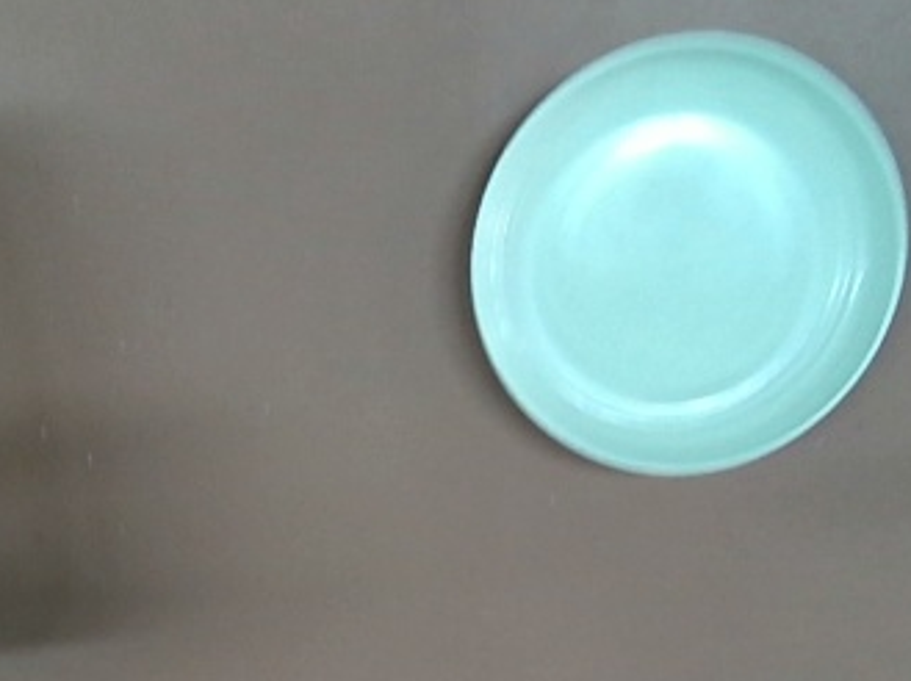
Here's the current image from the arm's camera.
Want the mint-green plate at (693, 214) closer to the image centre? Push it from which side, left or right?
Right
The mint-green plate at (693, 214) would fall on which page of a book spread, right or left, if the image is printed as-is?
Right
